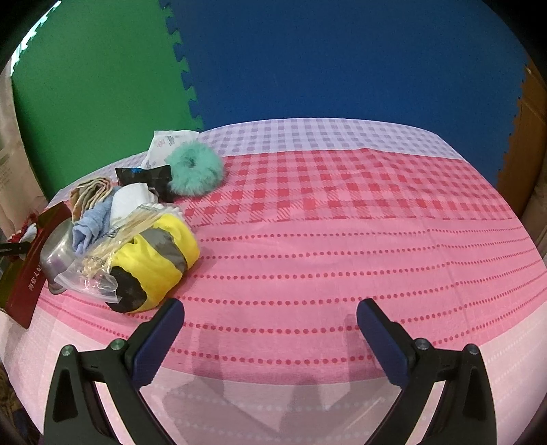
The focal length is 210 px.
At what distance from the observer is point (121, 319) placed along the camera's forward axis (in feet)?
0.45

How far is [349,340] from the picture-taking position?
10.9 cm

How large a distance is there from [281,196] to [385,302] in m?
0.14

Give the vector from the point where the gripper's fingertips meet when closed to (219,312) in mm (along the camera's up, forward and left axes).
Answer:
(-15, 6, 35)

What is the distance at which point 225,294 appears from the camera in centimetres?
14.4

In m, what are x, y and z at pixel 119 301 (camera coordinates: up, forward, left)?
(-0.049, 0.123, 0.113)

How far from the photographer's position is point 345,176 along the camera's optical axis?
0.23m

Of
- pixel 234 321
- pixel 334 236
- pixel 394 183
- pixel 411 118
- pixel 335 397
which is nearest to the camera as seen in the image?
pixel 335 397

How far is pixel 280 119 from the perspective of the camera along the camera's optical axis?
38.9 centimetres

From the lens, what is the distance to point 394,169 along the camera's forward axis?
9.09 inches

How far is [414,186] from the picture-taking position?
20.4cm

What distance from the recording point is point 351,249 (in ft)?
0.51

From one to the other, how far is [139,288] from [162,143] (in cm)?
23.9

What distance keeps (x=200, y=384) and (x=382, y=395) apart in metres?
0.11

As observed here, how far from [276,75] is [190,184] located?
29.9 centimetres

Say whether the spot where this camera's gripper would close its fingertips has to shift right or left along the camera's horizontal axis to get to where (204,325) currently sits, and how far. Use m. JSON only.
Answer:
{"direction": "left", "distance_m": 0.045}

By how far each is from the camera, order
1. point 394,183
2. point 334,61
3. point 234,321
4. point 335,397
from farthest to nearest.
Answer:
point 334,61 → point 394,183 → point 234,321 → point 335,397

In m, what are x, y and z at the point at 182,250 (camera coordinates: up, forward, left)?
(-0.011, 0.148, 0.065)

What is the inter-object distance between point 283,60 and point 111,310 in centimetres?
47.7

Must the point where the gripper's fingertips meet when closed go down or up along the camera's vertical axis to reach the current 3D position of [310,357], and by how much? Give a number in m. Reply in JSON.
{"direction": "down", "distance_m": 0.034}

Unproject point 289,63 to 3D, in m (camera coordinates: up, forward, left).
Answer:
(0.340, 0.314, -0.039)

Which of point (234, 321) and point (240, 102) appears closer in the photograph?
point (234, 321)

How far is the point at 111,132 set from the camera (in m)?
0.40

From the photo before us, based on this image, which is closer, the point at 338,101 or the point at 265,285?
the point at 265,285

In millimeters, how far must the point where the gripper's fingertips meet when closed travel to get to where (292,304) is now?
16

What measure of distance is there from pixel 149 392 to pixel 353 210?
8.82 inches

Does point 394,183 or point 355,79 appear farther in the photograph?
point 355,79
